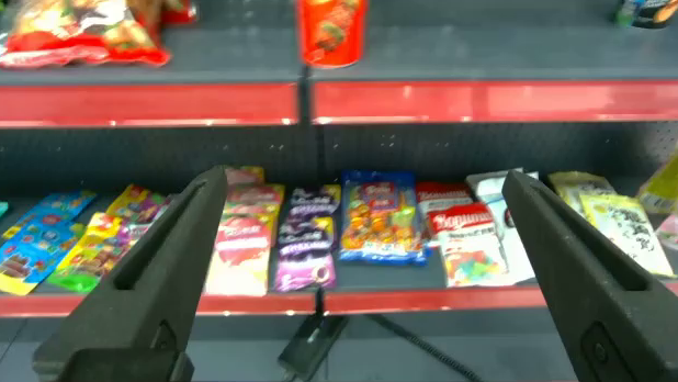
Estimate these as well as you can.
point (245,187) z distance from camera = 81.0 centimetres
sensor-to-point (214,51) distance = 41.2 centimetres
depth difference (point (42,142) farther than point (247,47)) = 34.6 centimetres
point (272,188) z distance from camera = 80.8 centimetres
depth offset point (251,26) relative to point (182,315) = 37.5 centimetres
